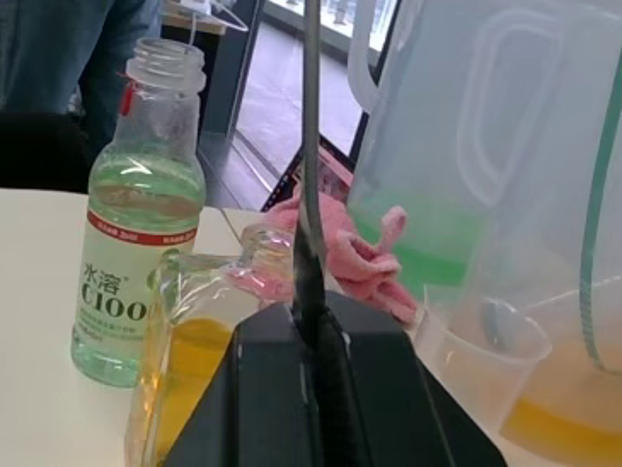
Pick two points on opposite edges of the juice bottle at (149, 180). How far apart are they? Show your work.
Physical span: about 19.8 cm
Endpoints: (96, 379), (185, 46)
Span in the image = sqrt((185 - 96)^2 + (379 - 46)^2) = 345 px
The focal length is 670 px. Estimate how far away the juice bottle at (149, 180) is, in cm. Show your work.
Depth = focal length * physical span / span in the image = 670 * 19.8 / 345 = 38.5 cm
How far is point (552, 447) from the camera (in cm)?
44.8
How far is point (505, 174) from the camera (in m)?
0.472
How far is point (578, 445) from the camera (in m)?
0.445
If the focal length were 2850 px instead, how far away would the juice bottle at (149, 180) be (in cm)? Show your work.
Depth = focal length * physical span / span in the image = 2850 * 19.8 / 345 = 163.6 cm
